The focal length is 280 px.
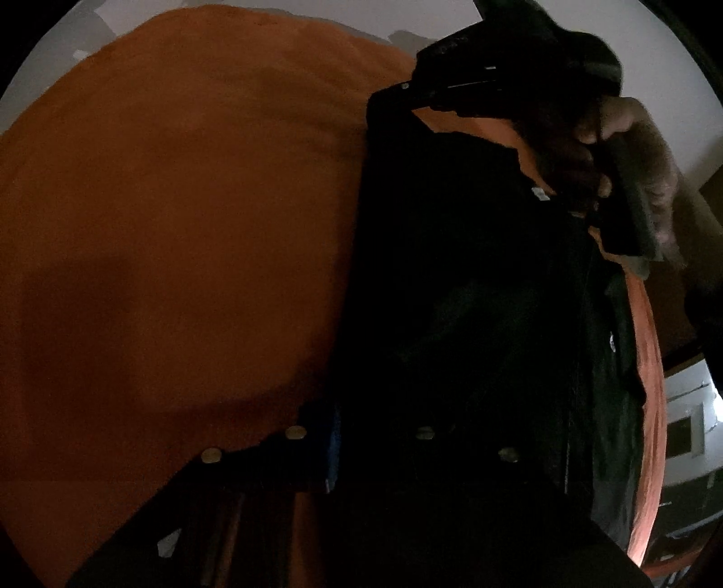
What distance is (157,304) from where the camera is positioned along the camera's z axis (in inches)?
4.33

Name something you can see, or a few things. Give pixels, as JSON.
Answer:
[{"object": "orange cloth", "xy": [180, 226]}]

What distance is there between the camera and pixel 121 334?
0.319 feet

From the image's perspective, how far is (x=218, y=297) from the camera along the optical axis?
12.6cm

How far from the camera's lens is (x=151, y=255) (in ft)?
0.36
